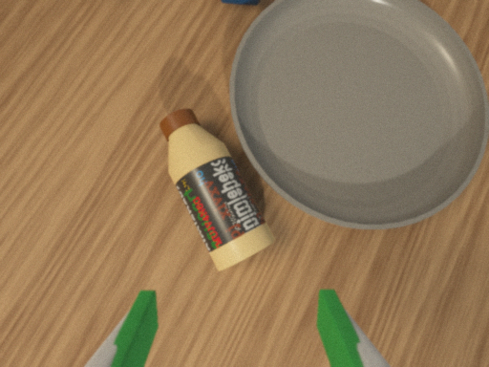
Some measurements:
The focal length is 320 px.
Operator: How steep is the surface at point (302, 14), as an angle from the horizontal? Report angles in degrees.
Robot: 30 deg
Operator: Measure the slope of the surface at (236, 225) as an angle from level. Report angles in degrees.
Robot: 3 deg
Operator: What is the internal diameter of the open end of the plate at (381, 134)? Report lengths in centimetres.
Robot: 22.0 cm
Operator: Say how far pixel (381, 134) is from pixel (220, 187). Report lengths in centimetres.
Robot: 16.4 cm
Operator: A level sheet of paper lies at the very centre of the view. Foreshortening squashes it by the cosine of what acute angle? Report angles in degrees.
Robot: 12 deg
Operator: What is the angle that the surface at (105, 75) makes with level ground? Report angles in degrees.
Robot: 0 deg
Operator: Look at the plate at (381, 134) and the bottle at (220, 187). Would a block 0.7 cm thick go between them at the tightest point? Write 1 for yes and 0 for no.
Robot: 1
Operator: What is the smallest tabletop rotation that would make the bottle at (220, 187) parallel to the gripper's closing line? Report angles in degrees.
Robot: 62 deg
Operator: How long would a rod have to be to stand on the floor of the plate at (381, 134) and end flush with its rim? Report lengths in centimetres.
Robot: 2.3 cm
